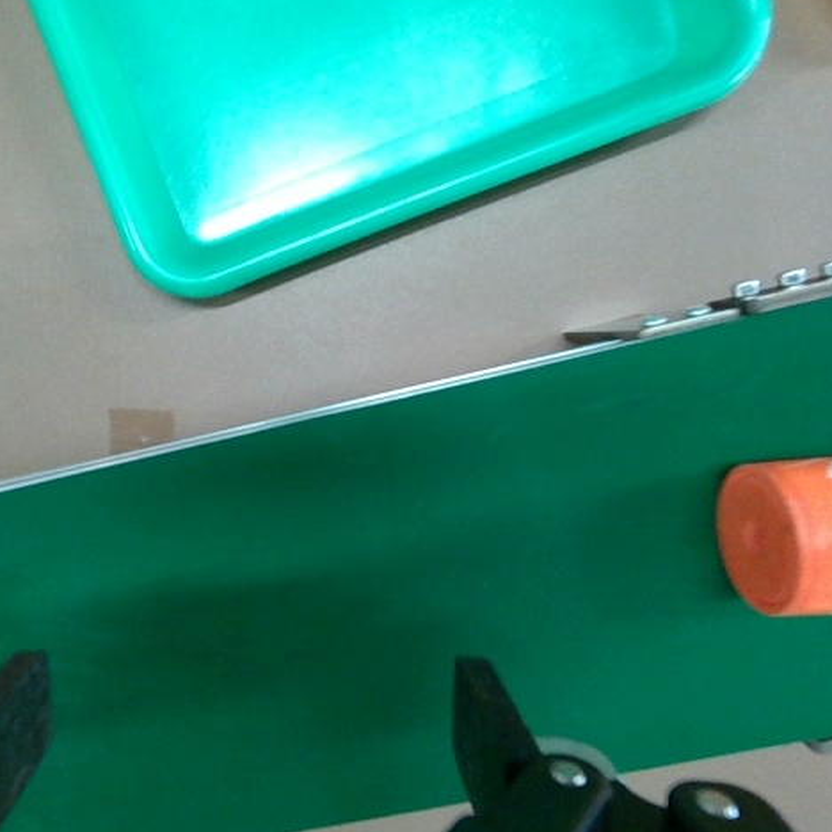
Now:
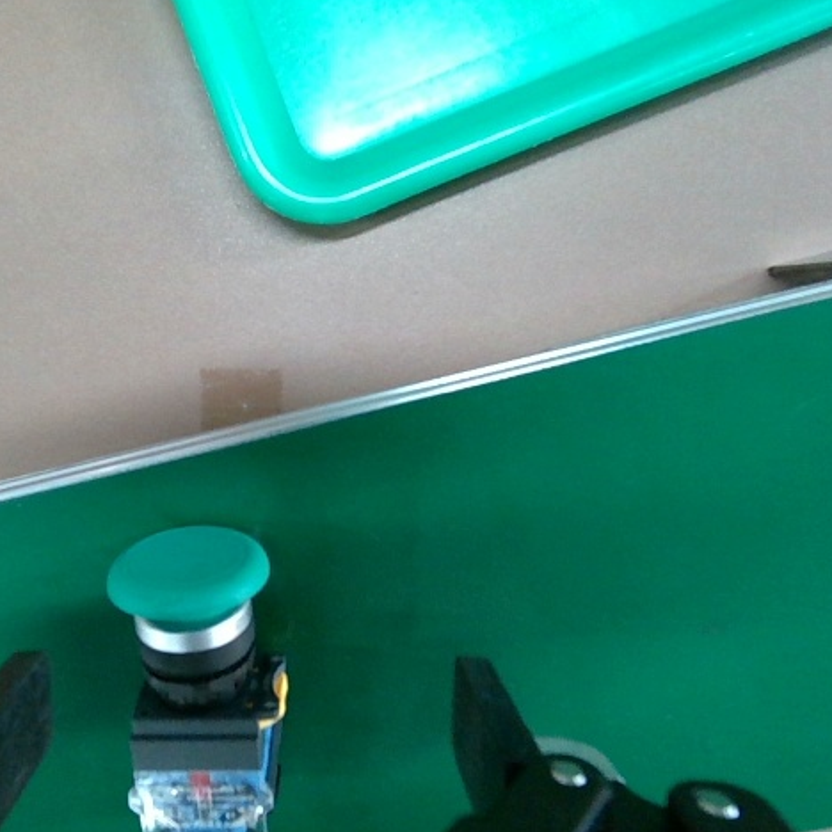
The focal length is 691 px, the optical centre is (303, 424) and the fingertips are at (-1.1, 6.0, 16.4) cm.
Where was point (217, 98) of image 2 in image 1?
[111, 201]
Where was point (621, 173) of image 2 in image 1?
[439, 258]
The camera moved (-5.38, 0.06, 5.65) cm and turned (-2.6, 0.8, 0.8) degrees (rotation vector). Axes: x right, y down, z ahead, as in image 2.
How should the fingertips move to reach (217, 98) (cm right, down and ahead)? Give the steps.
In image 1: (111, 201)
Lens distortion: small
With the camera's turn undone = (111, 201) rotated by (2.6, -0.8, -0.8) degrees = (94, 168)
Shift in x = 94 - 217 = -123 px
Pixels from centre = 94 - 303 = -209 px
Depth = (focal length * move right - pixels from centre * move ahead) / shift = (691 * (-5.38) - (-209) * 5.65) / (-123) = (-3717.58 - (-1180.85)) / (-123) = -2536.73 / (-123) = 20.6 cm
Right of the camera = (x - centre x) * depth / focal length = (217 - 303) * 20.6 / 691 = -2.6 cm
Down from the camera = (y - centre y) * depth / focal length = (98 - 424) * 20.6 / 691 = -9.7 cm
Offset = (right, down, depth) - fingertips = (-2.6, -9.7, 20.6) - (-1.1, 6.0, 16.4) = (-1.5, -15.7, 4.2) cm
Between the fingers? no
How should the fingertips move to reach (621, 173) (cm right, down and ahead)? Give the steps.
In image 1: (439, 258)
Lens distortion: small
With the camera's turn undone = (439, 258) rotated by (2.6, -0.8, -0.8) degrees = (428, 223)
Shift in x = 428 - 621 = -193 px
Pixels from centre = 428 - 303 = 125 px
Depth = (focal length * move right - pixels from centre * move ahead) / shift = (691 * (-5.38) - 125 * 5.65) / (-193) = (-3717.58 - 706.25) / (-193) = -4423.83 / (-193) = 22.9 cm
Right of the camera ~ 10.7 cm
Down from the camera ~ -8.5 cm
Offset = (right, down, depth) - fingertips = (10.7, -8.5, 22.9) - (-1.1, 6.0, 16.4) = (11.8, -14.5, 6.5) cm
Between the fingers? no
